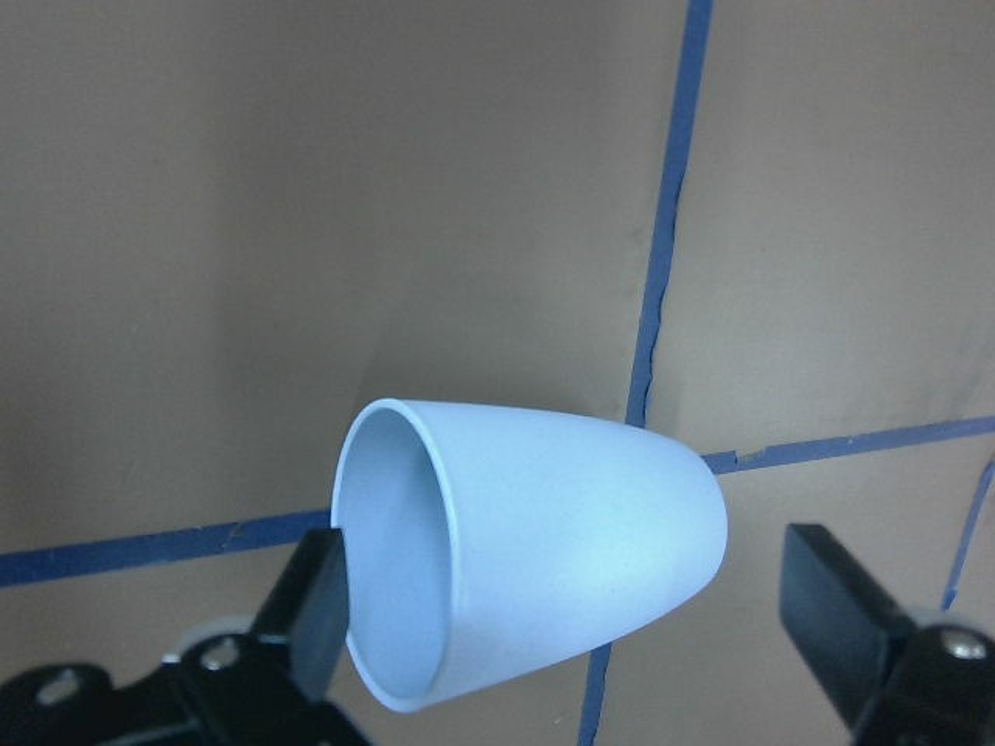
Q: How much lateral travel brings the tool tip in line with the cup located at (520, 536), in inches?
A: left by 0.4
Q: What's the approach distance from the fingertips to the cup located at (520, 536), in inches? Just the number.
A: 0.3
